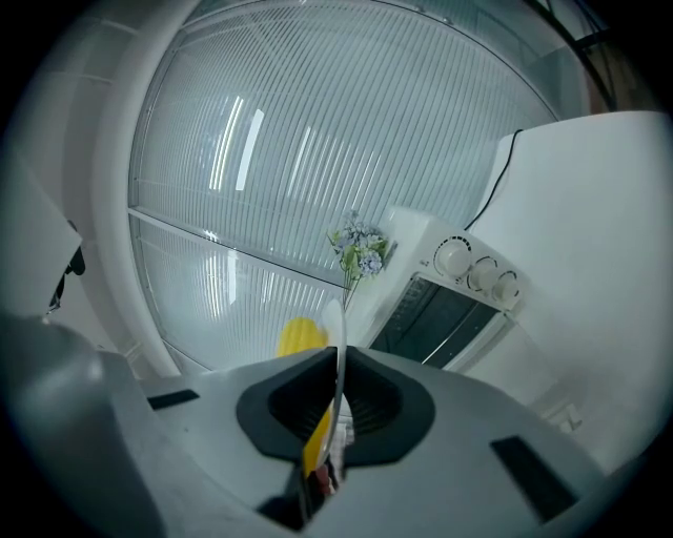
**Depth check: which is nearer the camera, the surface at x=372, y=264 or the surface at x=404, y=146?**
surface at x=372, y=264

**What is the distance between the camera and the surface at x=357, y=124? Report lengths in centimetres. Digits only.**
34.8

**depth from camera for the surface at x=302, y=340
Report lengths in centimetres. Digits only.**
14.5

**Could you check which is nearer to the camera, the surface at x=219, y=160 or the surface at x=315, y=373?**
surface at x=315, y=373

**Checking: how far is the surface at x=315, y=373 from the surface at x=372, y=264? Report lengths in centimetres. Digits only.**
20.1

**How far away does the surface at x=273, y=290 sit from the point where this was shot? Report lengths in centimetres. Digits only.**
56.7

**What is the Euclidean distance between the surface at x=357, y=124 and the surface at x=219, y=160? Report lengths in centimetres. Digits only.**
45.7

